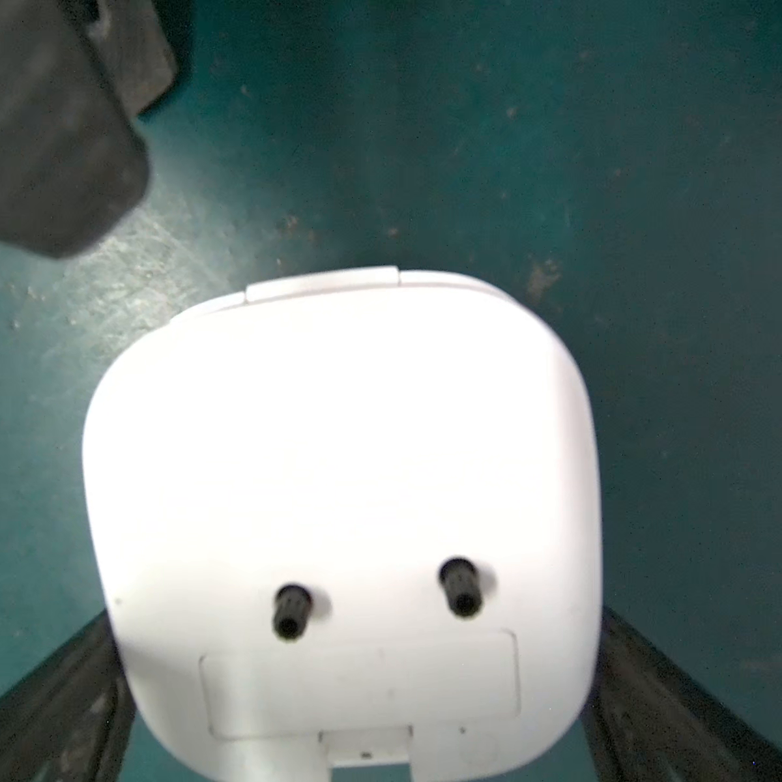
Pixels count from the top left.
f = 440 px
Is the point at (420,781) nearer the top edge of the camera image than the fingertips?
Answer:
no
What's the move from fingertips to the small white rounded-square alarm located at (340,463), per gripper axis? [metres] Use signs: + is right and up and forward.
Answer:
(-0.005, +0.045, -0.003)
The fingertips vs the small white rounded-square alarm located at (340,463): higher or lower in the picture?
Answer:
lower
